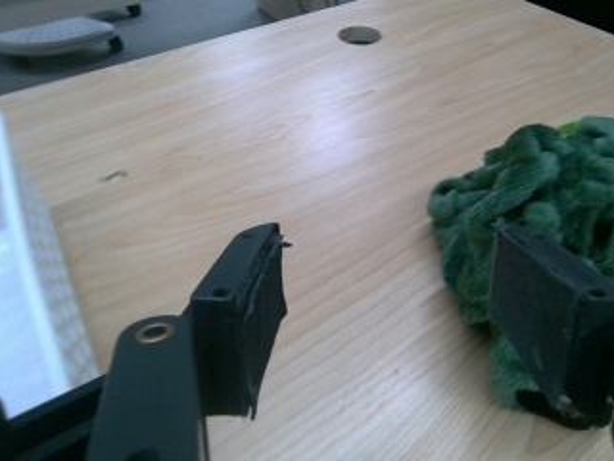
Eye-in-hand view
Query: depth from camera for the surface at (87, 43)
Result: About 1.59 m.
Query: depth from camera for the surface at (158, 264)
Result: About 0.26 m.
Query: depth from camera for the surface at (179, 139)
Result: About 0.35 m.
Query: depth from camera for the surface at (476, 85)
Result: About 0.38 m.
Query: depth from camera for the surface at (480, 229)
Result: About 0.18 m.
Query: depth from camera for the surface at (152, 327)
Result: About 0.07 m.
